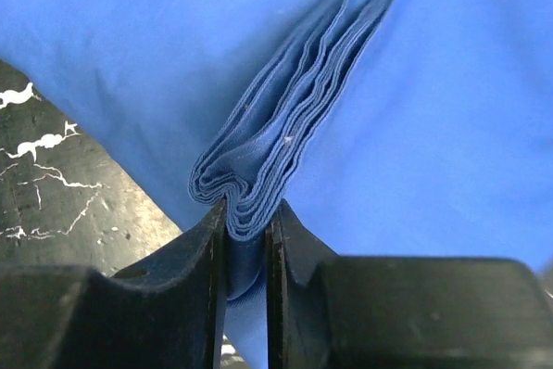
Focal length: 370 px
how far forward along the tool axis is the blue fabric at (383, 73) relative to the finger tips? The approach depth from the fingertips to the blue fabric at (383, 73) is about 69 millimeters.
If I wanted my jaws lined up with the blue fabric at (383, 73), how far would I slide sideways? The lateral move that lines the hand up with the blue fabric at (383, 73) is 67 millimeters to the right.
